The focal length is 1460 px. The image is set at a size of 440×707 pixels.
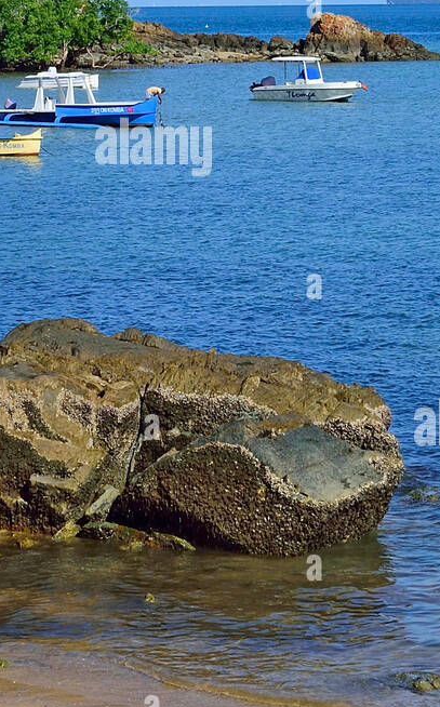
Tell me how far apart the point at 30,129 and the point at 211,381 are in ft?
190

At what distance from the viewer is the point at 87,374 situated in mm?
16018

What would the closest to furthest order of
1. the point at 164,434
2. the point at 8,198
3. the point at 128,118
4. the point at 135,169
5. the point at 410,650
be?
the point at 410,650
the point at 164,434
the point at 8,198
the point at 135,169
the point at 128,118

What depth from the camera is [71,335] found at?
1715 centimetres

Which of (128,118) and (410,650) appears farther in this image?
(128,118)

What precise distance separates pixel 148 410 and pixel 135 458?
526 mm

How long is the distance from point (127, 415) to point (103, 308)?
12793mm

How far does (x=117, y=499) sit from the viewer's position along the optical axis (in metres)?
15.5

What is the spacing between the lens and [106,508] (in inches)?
612

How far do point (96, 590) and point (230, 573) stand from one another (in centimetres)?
139

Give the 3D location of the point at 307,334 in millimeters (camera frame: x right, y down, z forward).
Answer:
(1519, -336, 25641)

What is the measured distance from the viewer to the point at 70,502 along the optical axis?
1537 cm

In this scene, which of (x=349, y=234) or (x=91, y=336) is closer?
(x=91, y=336)

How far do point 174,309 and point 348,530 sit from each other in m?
12.8

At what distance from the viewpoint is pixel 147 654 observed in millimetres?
12667

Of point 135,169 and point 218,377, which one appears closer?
point 218,377

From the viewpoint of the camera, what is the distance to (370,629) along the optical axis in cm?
1349

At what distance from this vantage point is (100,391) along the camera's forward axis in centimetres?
1570

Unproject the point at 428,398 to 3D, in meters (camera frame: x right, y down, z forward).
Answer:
(3.06, 0.64, 21.85)

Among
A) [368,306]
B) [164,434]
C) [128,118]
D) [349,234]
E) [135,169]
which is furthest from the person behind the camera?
[128,118]

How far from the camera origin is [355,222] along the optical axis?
41.1m

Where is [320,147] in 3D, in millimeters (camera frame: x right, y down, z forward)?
(4485, -9134, 64791)

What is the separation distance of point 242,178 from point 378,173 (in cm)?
508
